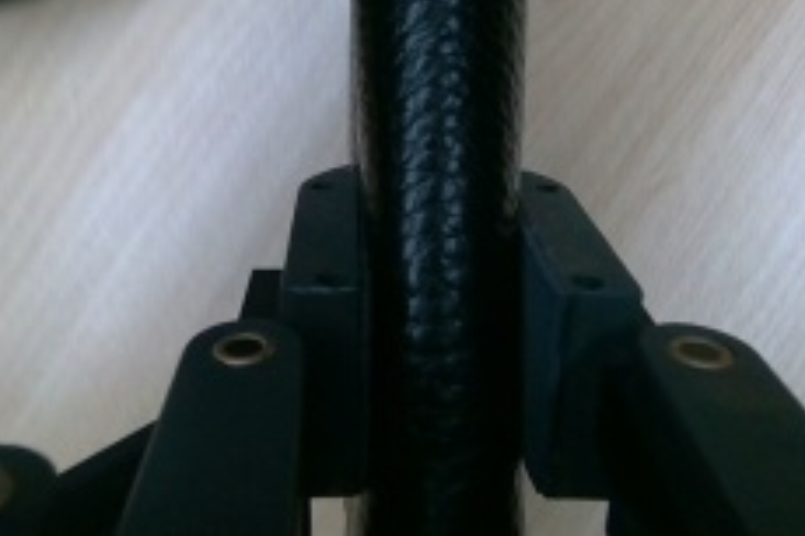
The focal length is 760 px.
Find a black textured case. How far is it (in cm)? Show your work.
Location: (442, 29)
Endpoints: (367, 185), (517, 186)
Size in the image = √((517 - 367)² + (186 - 185)²) = 150 px
True size ≈ 1.8 cm
Distance from the camera = focal length × true size / size in the image = 760 × 1.8 / 150 = 9.1 cm
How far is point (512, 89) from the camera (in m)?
0.091
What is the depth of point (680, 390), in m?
0.065
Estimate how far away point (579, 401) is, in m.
0.077
